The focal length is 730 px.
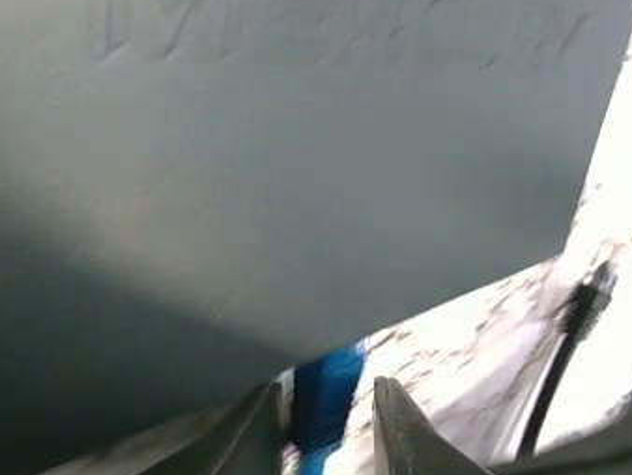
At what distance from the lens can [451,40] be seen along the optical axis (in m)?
0.11

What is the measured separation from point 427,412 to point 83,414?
15.3 centimetres

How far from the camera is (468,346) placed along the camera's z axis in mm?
221

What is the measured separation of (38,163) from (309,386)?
0.08 m

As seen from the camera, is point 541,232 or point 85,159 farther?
point 541,232

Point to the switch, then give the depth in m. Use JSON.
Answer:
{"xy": [214, 120], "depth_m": 0.079}

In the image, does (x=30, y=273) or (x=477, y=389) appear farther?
(x=477, y=389)

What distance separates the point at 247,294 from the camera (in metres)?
0.09

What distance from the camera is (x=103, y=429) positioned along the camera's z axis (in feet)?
0.27

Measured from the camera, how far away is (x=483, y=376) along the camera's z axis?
0.24 m

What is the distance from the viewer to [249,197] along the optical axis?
88mm

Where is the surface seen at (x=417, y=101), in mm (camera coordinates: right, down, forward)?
(15, -19, 107)

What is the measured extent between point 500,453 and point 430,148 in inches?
8.20

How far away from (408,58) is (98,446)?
0.06 metres

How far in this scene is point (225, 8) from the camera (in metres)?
0.07

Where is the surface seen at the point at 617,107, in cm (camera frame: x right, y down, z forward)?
(10.1, -4.3, 24.4)

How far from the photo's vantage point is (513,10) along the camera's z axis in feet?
0.39

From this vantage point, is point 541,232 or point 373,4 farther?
point 541,232
